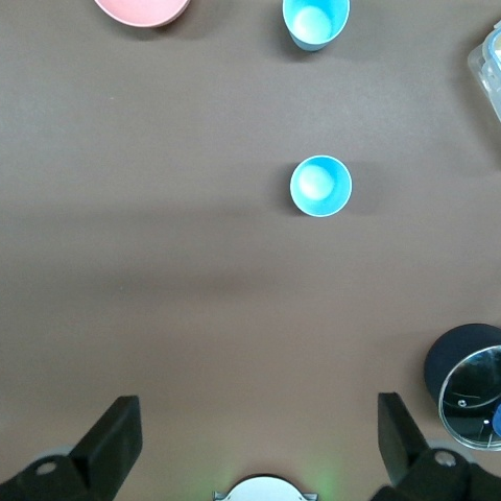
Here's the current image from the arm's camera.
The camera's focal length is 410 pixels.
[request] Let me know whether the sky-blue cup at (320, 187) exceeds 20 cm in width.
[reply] No
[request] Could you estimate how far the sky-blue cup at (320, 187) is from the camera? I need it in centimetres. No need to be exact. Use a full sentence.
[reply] The sky-blue cup at (320, 187) has a depth from the camera of 57 cm.
